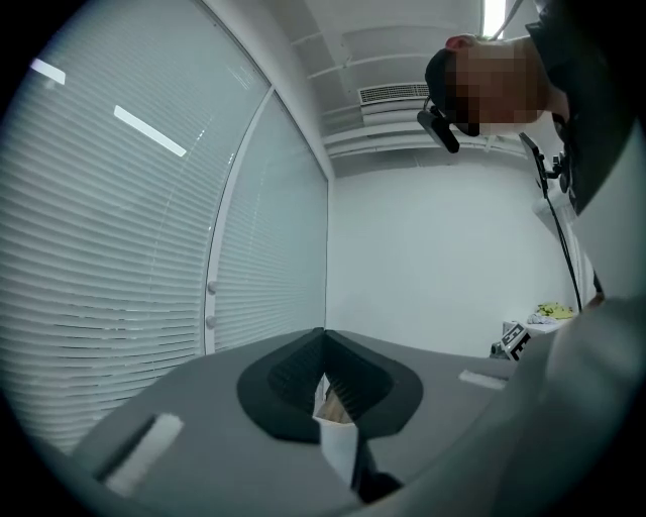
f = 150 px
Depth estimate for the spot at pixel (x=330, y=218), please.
About 5.5 feet
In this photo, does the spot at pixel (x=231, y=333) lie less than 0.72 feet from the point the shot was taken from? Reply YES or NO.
NO
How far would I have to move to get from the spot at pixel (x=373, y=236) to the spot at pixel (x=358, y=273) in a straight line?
About 1.5 feet
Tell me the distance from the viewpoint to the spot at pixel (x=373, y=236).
About 5.4 feet
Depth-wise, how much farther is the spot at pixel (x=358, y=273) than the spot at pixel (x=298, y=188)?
About 1.9 feet
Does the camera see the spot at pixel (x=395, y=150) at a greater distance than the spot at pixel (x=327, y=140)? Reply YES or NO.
YES
